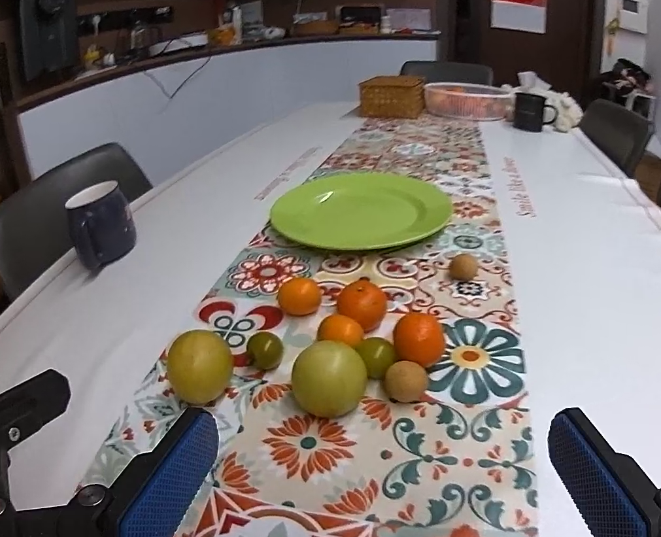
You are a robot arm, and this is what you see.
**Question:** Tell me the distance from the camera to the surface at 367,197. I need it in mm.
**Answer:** 539 mm.

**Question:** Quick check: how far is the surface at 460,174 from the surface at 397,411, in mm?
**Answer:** 480 mm.

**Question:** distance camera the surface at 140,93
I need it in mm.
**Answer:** 1184 mm.

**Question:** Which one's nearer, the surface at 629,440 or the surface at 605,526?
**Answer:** The surface at 605,526.

